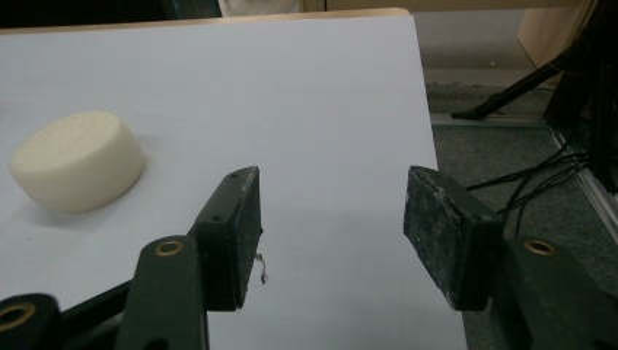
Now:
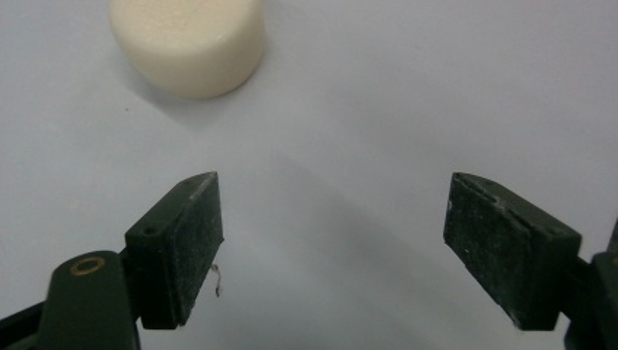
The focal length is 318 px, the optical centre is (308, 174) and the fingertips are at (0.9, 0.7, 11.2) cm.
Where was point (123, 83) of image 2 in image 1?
[27, 223]
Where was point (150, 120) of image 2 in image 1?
[50, 237]
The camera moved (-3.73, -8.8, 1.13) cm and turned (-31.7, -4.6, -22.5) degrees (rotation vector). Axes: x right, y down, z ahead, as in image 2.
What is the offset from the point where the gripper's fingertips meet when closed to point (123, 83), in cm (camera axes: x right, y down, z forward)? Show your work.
In image 1: (27, 223)
Lens distortion: small
Without the rotation = (27, 223) rotated by (31.7, 4.6, 22.5) degrees = (66, -78)
Disparity in y = -78 − 83 = -161 px
Pixels from centre = -78 − 174 = -252 px
Depth = (focal length × move down − pixels from centre × move ahead) / disparity = (318 × (-8.8) − (-252) × 1.13) / (-161) = (-2798.4 − (-284.76)) / (-161) = -2513.64 / (-161) = 15.6 cm
Right of the camera = (x − centre x) × depth / focal length = (123 − 308) × 15.6 / 318 = -9.1 cm
Down from the camera = (y − centre y) × depth / focal length = (83 − 174) × 15.6 / 318 = -4.5 cm
Offset = (right, down, depth) − fingertips = (-9.1, -4.5, 15.6) − (0.9, 0.7, 11.2) = (-10.0, -5.2, 4.4) cm
Between the fingers? no
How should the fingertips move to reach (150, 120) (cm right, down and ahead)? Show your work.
In image 1: (50, 237)
Lens distortion: small
Without the rotation = (50, 237) rotated by (31.7, 4.6, 22.5) degrees = (90, -50)
Disparity in y = -50 − 120 = -170 px
Pixels from centre = -50 − 174 = -224 px
Depth = (focal length × move down − pixels from centre × move ahead) / disparity = (318 × (-8.8) − (-224) × 1.13) / (-170) = (-2798.4 − (-253.12)) / (-170) = -2545.28 / (-170) = 15.0 cm
Right of the camera = (x − centre x) × depth / focal length = (150 − 308) × 15.0 / 318 = -7.5 cm
Down from the camera = (y − centre y) × depth / focal length = (120 − 174) × 15.0 / 318 = -2.5 cm
Offset = (right, down, depth) − fingertips = (-7.5, -2.5, 15.0) − (0.9, 0.7, 11.2) = (-8.4, -3.2, 3.8) cm
Between the fingers? no
